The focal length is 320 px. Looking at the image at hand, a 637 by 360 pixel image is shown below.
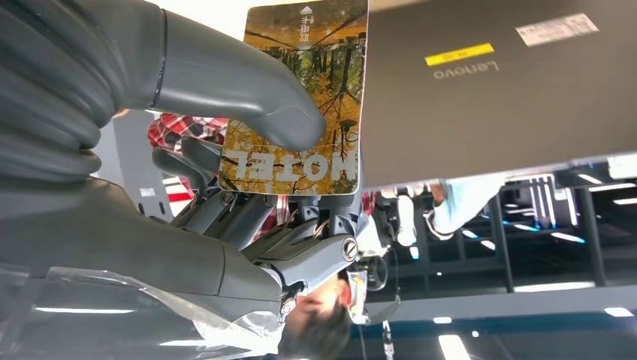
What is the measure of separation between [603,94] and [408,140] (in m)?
0.160

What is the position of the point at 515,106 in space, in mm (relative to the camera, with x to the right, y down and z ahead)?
(169, -67, 274)

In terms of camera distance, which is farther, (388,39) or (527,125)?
(388,39)

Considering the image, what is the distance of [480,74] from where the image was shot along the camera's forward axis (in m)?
0.299

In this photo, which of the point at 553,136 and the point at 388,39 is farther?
the point at 388,39

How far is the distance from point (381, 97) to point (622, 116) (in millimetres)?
189

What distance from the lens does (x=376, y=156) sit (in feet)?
0.920

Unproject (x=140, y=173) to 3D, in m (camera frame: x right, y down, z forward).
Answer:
(-0.637, -0.038, 1.160)

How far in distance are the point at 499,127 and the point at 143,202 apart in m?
1.150

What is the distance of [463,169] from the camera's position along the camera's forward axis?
0.255 metres

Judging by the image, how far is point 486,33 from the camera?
32.4cm

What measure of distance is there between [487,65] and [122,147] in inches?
47.03

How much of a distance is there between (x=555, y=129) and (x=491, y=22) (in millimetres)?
144

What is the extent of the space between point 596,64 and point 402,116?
170 mm

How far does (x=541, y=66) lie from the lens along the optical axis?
0.947 ft

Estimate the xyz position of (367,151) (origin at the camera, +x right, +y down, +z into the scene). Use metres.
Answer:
(0.044, -0.028, 0.285)

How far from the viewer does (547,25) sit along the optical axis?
1.022ft

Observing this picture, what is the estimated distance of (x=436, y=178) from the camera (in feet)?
0.843

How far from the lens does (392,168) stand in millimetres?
270

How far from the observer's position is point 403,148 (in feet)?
0.911
